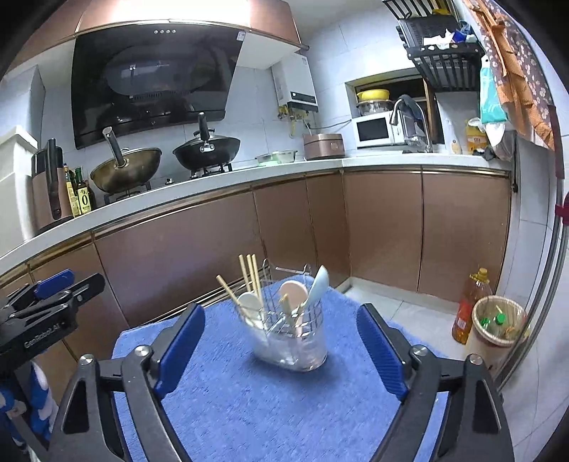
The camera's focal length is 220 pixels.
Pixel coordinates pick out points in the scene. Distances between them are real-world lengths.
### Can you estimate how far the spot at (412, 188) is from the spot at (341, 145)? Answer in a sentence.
The 3D distance between the spot at (341, 145) and the spot at (412, 188) comes to 0.747 m.

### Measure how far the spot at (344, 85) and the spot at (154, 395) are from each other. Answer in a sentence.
The segment joining the spot at (344, 85) and the spot at (154, 395) has a length of 1.932 m.

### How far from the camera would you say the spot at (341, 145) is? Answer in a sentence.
The photo places the spot at (341, 145) at a depth of 1.422 m.

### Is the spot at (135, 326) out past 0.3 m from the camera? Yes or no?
Yes.

